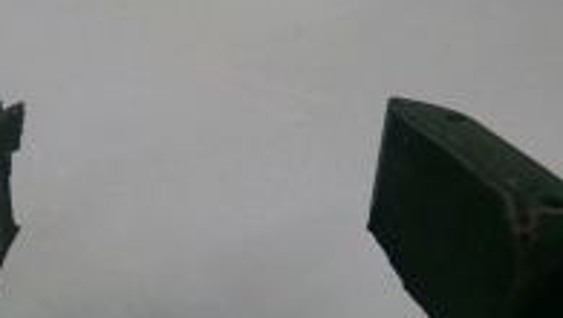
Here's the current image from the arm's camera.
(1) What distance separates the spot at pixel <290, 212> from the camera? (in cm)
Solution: ~17.2 cm
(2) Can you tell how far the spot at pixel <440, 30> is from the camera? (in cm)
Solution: ~25.3 cm
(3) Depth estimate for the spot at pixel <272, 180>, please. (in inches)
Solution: ~7.0 in
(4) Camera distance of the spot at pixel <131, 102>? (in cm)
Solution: ~18.4 cm
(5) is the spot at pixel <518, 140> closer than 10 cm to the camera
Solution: nope
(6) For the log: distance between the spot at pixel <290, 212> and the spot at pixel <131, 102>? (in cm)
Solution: ~5.8 cm
